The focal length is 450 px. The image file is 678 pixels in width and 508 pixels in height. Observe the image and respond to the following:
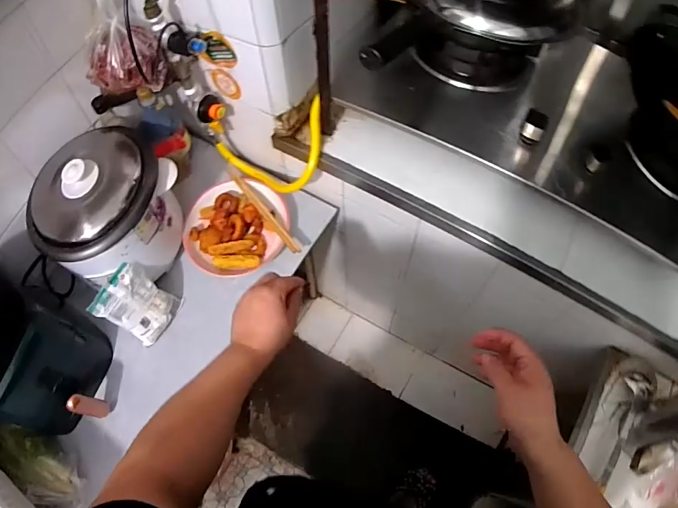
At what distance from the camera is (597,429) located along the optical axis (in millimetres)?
651

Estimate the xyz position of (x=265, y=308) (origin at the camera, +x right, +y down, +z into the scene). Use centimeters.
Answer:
(-8.4, 6.2, 50.3)

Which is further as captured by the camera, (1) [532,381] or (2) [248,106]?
(2) [248,106]

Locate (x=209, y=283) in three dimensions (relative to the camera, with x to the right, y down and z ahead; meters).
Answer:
(-0.237, 0.054, 0.788)

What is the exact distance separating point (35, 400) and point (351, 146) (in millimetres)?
740

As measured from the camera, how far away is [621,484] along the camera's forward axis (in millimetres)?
585

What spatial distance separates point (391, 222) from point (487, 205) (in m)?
0.191

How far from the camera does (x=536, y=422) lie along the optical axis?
0.367 metres

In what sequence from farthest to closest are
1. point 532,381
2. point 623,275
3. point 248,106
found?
point 248,106 → point 623,275 → point 532,381

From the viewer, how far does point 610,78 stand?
2.204 feet

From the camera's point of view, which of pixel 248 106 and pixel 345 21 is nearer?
pixel 345 21

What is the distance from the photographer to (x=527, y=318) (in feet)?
2.791

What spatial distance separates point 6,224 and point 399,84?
801 mm

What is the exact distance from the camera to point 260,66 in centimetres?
62.9

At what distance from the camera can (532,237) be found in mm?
671

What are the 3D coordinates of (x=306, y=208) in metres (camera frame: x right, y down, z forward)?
(-0.063, -0.089, 0.864)

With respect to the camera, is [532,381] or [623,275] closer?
[532,381]

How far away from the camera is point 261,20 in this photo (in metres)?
0.547

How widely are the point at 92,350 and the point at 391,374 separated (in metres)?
0.901

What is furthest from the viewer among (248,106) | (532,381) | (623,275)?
(248,106)

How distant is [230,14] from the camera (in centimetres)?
55.7

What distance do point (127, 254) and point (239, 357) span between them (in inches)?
12.96

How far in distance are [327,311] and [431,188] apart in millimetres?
797
